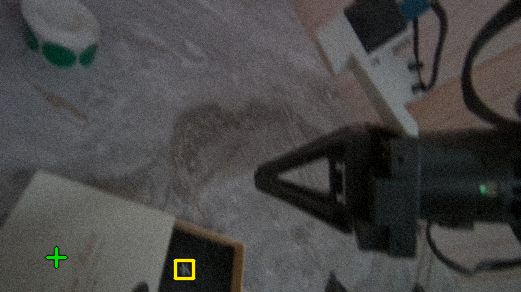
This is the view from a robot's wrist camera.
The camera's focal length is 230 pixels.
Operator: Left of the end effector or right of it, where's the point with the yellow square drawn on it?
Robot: left
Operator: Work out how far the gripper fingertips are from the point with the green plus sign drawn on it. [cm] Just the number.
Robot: 10.6
